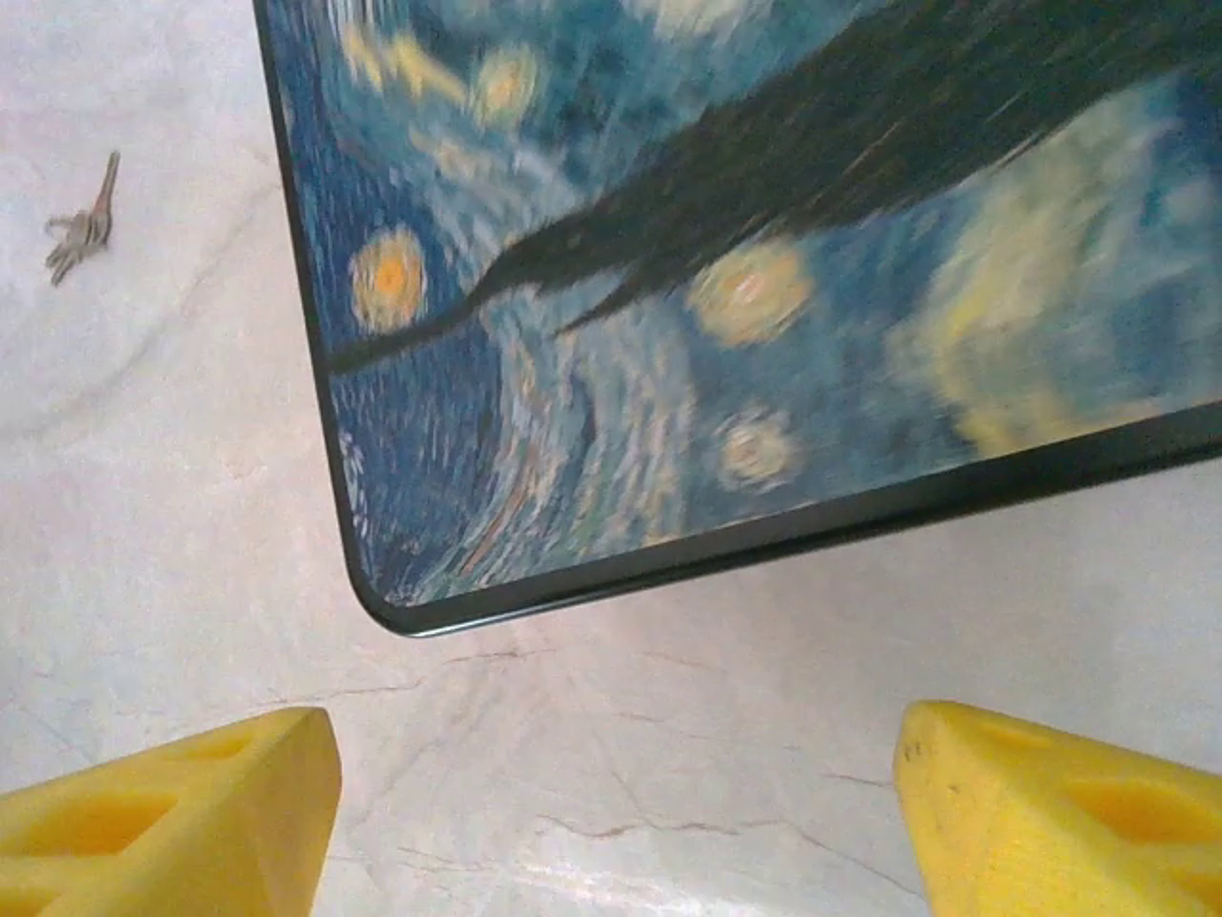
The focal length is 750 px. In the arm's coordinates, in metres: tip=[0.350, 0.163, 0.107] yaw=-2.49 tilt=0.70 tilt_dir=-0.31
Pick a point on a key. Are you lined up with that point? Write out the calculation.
Key: at (83, 228)
Where the gripper would land if it went straight down: (786, 642)
Offset right in the image: about -0.295 m
Offset up in the image: about 0.159 m
Image right, in the arm's axes = (cos(yaw), sin(yaw)) = (cos(-2.49), sin(-2.49)) = (-0.795, -0.606)
Image up, in the arm's axes = (-sin(yaw), cos(yaw)) = (0.606, -0.795)
Move = offset right * image right + offset up * image up = -0.295 * (-0.795, -0.606) + 0.159 * (0.606, -0.795) = (0.331, 0.052) m
New position = tip + move = (0.350, 0.163) + (0.331, 0.052) = (0.681, 0.215) m
Length of the move = sqrt(0.331^2 + 0.052^2) = 0.335 m
Lined up (within 0.02 m)? 0.335 >= 0.02, so no
